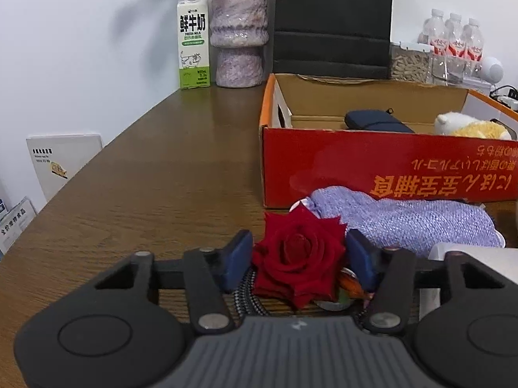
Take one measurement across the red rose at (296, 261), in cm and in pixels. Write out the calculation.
True size ≈ 5.1 cm
Edges: (286, 300), (310, 211)
Apparent size = √((310 − 286)² + (300 − 211)²) = 92 px
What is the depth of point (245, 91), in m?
0.608
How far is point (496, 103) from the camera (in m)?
0.357
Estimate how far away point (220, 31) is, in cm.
56.9
